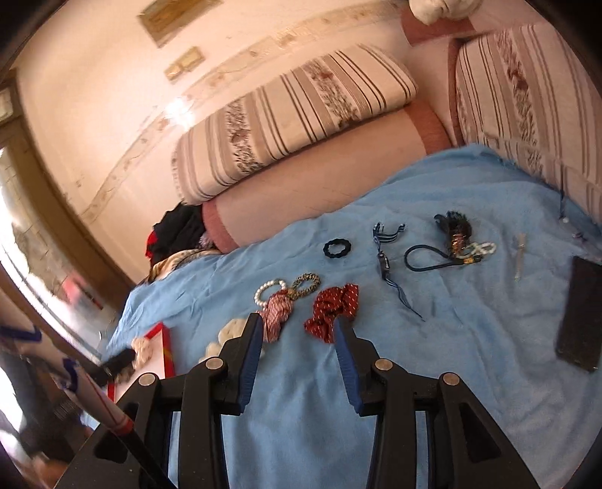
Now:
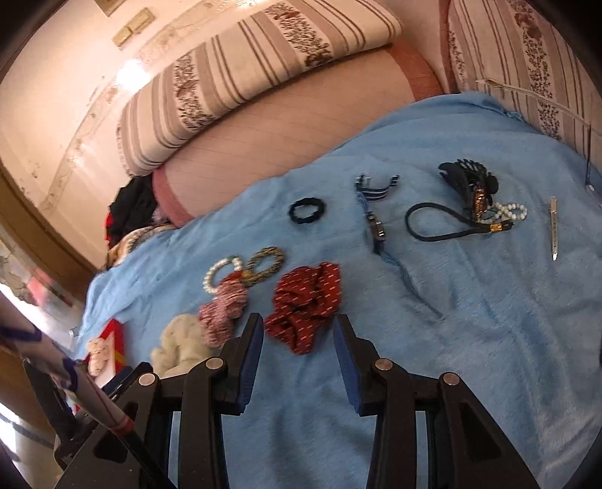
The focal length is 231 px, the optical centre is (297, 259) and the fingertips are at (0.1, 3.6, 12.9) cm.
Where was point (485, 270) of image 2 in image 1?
[456, 289]
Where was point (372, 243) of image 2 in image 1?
[381, 272]
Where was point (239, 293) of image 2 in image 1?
[286, 304]
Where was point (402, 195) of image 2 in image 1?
[406, 238]
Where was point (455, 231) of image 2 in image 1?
[438, 264]
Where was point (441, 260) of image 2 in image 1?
[427, 284]
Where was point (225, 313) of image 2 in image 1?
[276, 317]
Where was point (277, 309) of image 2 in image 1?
[314, 313]
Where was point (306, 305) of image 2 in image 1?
[335, 311]
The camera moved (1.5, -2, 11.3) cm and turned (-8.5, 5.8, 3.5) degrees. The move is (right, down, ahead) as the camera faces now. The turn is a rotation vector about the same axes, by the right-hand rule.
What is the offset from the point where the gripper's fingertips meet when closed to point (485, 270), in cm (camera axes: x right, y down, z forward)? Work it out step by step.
Same point in image 1: (456, 289)
Lens distortion: too large to triangulate
Estimated depth ≈ 15.2 cm
Right of the camera ≈ 16.4 cm
Down from the camera ≈ 1.0 cm
From the fingertips = (right, down, depth) - fingertips = (16.4, 1.0, 15.2) - (0.1, 3.6, 12.9) = (16.3, -2.6, 2.3) cm
Is that point where the fingertips would close? no
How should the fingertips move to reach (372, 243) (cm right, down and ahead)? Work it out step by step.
Same point in image 1: (381, 272)
Lens distortion: too large to triangulate
Estimated depth ≈ 22.7 cm
Right of the camera ≈ 7.7 cm
Down from the camera ≈ -1.7 cm
From the fingertips = (right, down, depth) - fingertips = (7.7, -1.7, 22.7) - (0.1, 3.6, 12.9) = (7.6, -5.3, 9.8) cm
Is that point where the fingertips would close? no
